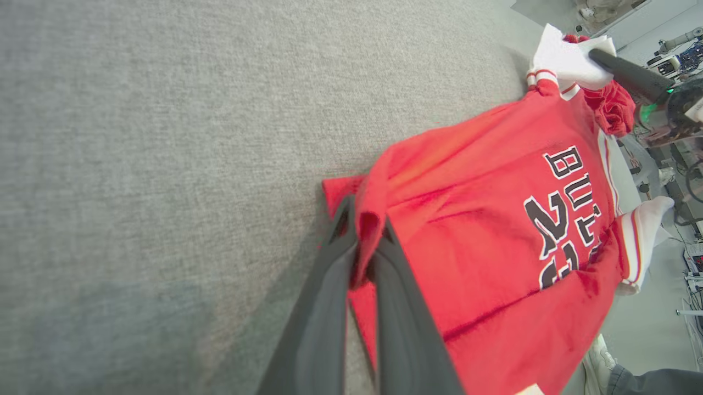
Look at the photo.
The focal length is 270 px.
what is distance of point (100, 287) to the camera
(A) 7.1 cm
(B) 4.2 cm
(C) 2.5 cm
A
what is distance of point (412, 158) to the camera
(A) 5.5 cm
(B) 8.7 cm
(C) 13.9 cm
C
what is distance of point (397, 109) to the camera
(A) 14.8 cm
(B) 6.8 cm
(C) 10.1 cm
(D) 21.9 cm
A
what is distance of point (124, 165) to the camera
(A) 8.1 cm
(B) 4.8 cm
A
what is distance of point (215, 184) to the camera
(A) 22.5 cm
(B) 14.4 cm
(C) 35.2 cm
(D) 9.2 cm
D
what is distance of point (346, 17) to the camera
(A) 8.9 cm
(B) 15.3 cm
B
